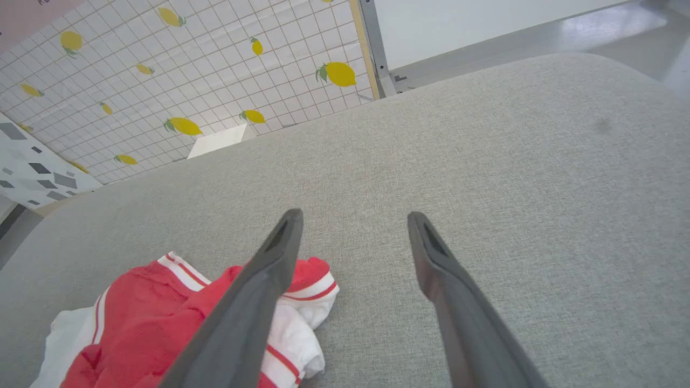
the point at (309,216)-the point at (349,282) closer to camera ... point at (349,282)
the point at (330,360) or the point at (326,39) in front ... point at (330,360)
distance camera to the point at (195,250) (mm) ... 292
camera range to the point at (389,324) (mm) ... 191
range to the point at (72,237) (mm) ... 405
